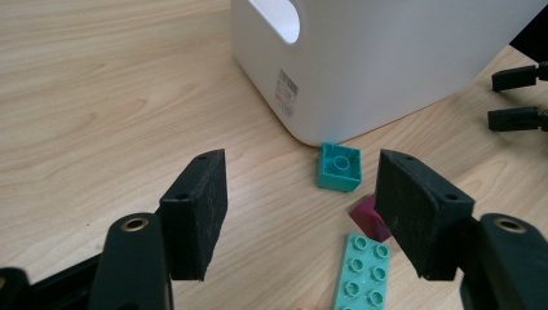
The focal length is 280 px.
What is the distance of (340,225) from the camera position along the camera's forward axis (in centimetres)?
21.8

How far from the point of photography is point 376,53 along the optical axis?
16.1 centimetres

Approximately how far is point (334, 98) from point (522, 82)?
0.291 metres

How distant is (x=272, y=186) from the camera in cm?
22.8

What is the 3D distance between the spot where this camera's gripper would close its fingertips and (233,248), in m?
0.109

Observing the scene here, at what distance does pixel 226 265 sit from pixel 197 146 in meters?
0.101

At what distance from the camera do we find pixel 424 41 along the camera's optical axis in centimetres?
17.3

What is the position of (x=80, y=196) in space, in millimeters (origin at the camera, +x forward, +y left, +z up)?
(199, 138, -30)

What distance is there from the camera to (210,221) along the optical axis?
0.083m

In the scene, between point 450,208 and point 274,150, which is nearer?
point 450,208

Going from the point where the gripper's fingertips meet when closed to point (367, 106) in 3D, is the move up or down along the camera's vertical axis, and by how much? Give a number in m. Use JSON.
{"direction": "up", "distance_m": 0.044}

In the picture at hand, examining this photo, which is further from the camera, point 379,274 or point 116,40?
point 116,40

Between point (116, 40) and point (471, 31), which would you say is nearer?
point (471, 31)

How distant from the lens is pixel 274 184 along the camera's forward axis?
9.03 inches

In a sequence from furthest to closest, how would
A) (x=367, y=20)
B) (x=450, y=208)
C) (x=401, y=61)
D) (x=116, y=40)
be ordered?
(x=116, y=40)
(x=401, y=61)
(x=367, y=20)
(x=450, y=208)

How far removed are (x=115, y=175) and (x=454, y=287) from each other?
267 millimetres

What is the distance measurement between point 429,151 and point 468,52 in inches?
3.73

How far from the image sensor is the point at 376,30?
0.147 metres

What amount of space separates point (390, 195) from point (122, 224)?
0.263 ft

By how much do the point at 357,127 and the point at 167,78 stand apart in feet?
0.617

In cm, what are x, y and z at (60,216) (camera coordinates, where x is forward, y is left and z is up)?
(19.0, 14.6, -4.2)

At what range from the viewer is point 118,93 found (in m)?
0.257

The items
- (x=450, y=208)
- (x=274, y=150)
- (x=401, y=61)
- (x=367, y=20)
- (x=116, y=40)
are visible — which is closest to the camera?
(x=450, y=208)

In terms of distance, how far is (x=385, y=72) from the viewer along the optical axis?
0.183 metres

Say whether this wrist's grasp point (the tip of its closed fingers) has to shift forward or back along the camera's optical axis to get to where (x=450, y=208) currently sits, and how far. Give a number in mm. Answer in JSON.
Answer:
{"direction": "back", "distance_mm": 43}

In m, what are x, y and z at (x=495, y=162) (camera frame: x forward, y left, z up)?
(0.282, -0.226, -0.007)

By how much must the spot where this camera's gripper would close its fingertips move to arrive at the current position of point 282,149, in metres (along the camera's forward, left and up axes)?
(0.137, 0.002, 0.012)
